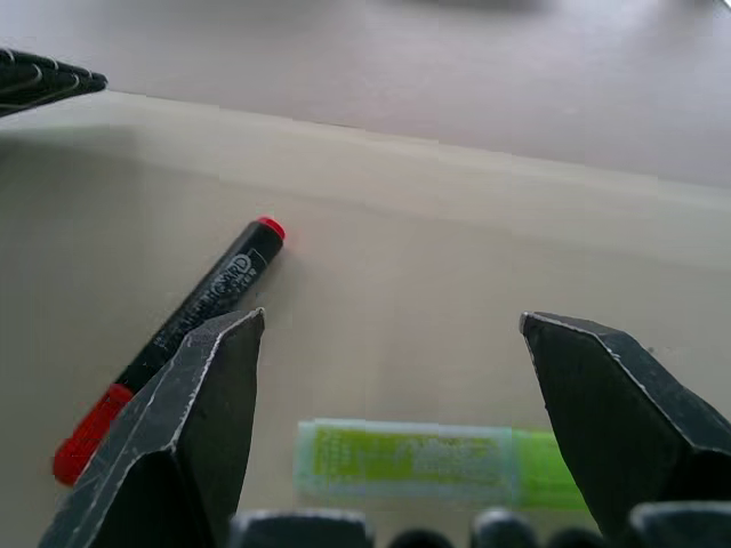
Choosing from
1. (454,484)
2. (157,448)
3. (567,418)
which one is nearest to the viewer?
(157,448)

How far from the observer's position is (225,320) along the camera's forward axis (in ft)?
0.29

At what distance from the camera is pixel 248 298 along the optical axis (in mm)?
181

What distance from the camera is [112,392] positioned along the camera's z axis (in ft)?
0.50

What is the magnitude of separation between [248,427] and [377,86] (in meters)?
0.22

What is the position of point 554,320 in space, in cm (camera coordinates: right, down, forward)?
(3.9, 0.9, 9.0)

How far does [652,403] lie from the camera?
63 mm

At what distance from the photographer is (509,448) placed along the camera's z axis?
5.58 inches

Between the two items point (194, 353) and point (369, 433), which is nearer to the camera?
point (194, 353)

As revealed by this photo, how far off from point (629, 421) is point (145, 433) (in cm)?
6.9

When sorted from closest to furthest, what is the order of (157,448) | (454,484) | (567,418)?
(157,448)
(567,418)
(454,484)

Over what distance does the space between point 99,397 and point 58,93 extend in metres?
0.16

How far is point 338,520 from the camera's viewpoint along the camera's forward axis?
0.162ft

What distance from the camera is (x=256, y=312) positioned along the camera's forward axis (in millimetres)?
97

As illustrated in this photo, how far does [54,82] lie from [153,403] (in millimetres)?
215

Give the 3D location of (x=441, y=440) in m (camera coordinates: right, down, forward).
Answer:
(0.026, 0.053, 0.144)

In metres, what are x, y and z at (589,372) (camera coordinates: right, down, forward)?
(0.039, 0.017, 0.076)

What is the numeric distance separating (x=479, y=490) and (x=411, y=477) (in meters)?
0.02

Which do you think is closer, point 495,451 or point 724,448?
point 724,448

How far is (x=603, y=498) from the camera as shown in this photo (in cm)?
7.2

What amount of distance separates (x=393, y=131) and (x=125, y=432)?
0.20 meters

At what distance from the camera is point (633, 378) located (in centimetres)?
6.6
